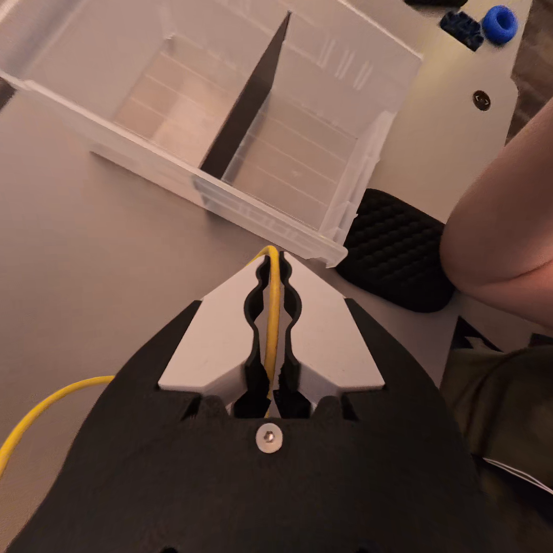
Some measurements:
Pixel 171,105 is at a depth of 11 in.
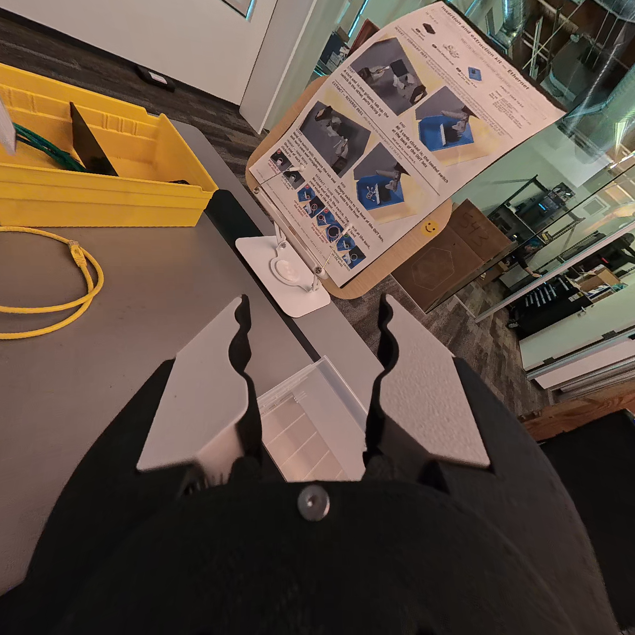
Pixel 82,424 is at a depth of 11 in.
